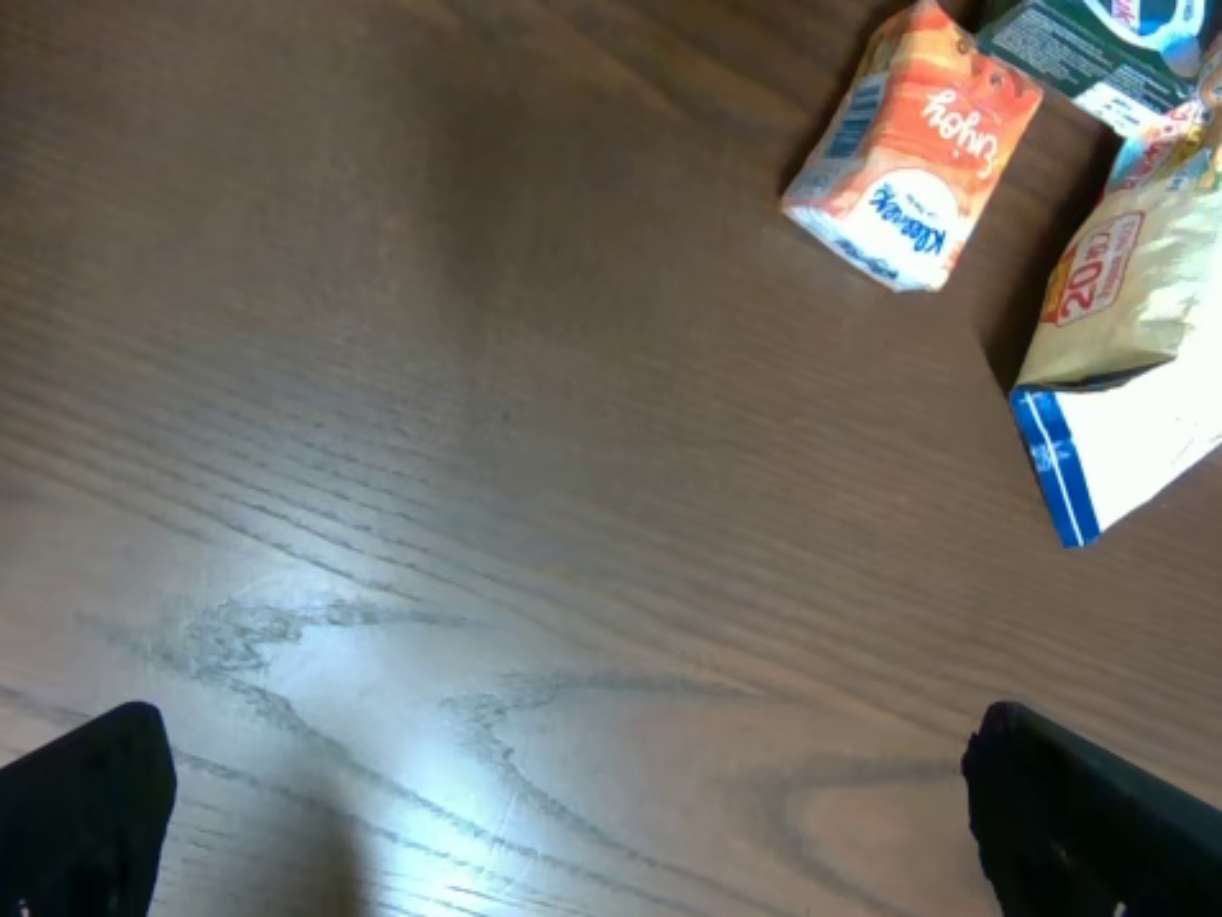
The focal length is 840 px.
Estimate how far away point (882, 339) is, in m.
0.290
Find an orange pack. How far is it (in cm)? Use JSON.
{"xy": [900, 175], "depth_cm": 24.5}
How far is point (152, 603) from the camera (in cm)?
26.7
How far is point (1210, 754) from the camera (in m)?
0.337
